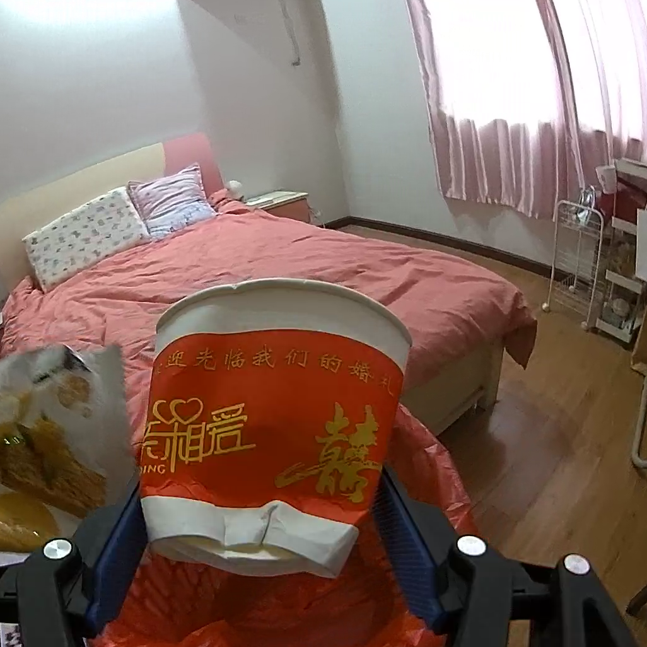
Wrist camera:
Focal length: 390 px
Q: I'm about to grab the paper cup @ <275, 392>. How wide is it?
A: 69 mm
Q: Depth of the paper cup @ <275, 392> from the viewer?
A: 101 mm
